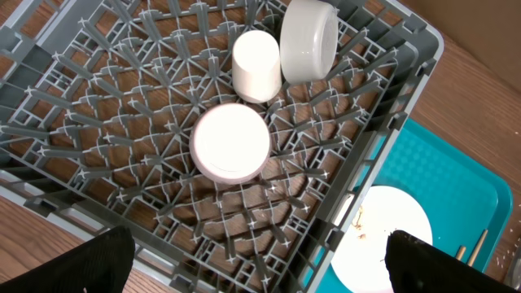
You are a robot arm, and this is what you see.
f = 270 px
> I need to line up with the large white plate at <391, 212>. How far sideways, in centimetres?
Lining my fingers up with the large white plate at <391, 212> takes a sideways move of 22.6 centimetres to the right.
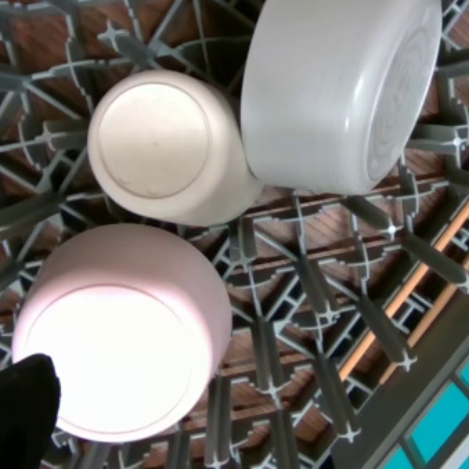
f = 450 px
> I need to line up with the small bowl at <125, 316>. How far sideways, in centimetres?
Lining my fingers up with the small bowl at <125, 316> takes a sideways move of 7.1 centimetres to the left.
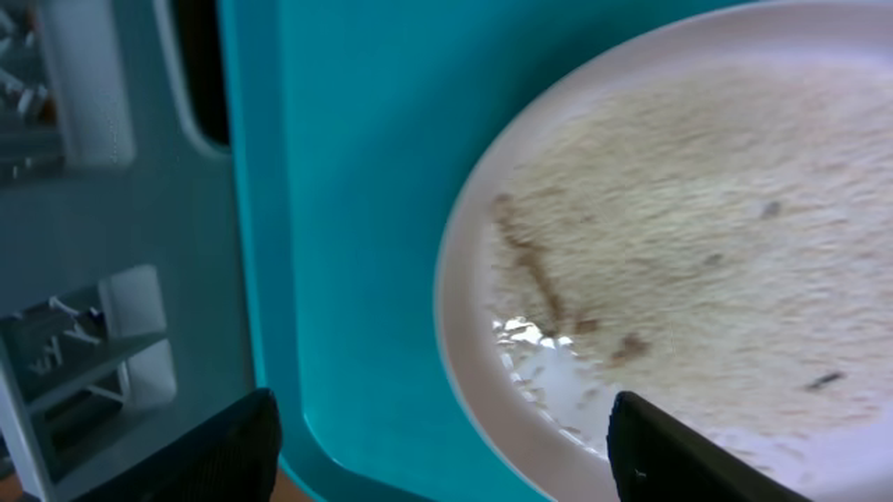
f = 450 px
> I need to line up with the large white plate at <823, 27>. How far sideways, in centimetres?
Lining my fingers up with the large white plate at <823, 27> takes a sideways move of 9.7 centimetres to the right.
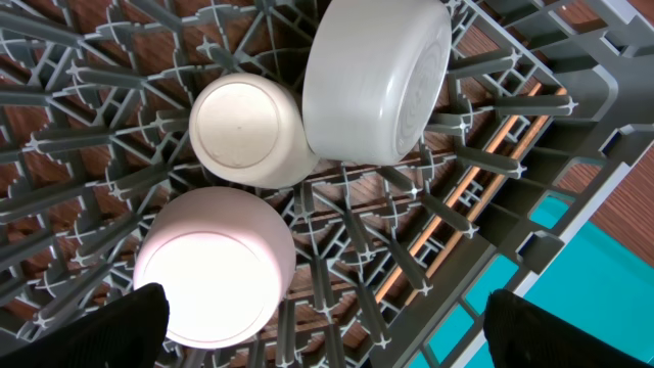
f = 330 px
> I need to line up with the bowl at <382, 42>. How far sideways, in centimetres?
Lining my fingers up with the bowl at <382, 42> takes a sideways move of 2.7 centimetres to the right.
